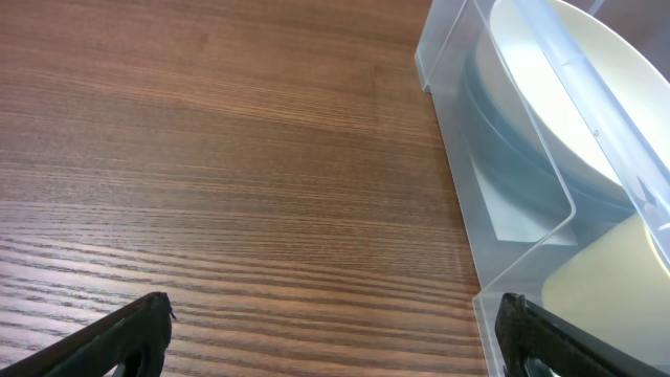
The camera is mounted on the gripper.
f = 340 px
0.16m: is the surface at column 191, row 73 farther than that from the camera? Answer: Yes
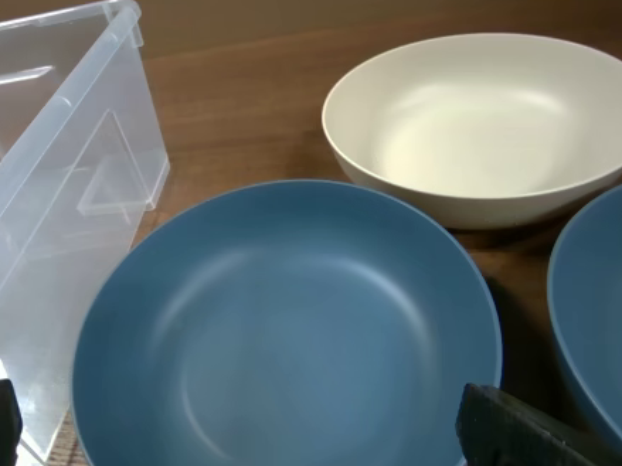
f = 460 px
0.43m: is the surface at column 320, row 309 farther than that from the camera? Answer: No
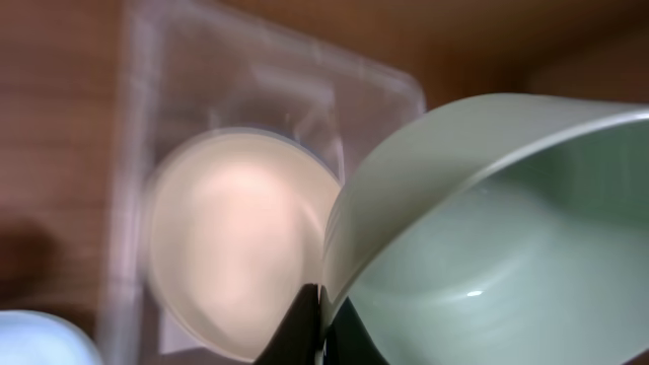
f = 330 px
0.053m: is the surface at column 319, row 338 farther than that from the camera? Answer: Yes
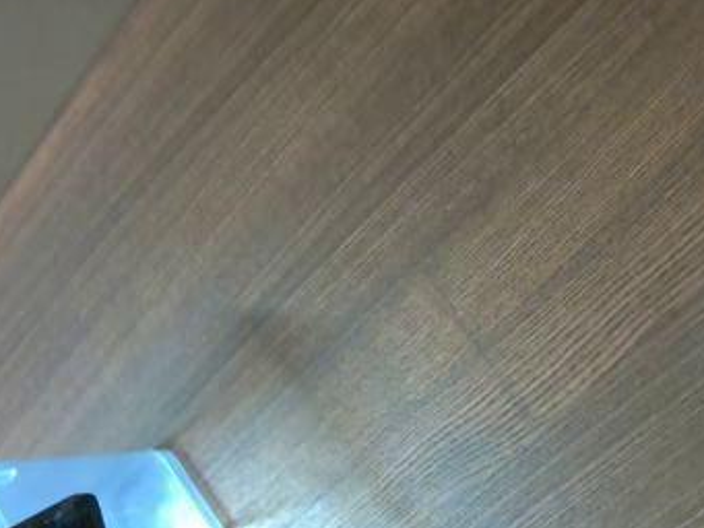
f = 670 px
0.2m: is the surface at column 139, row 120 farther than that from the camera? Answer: Yes
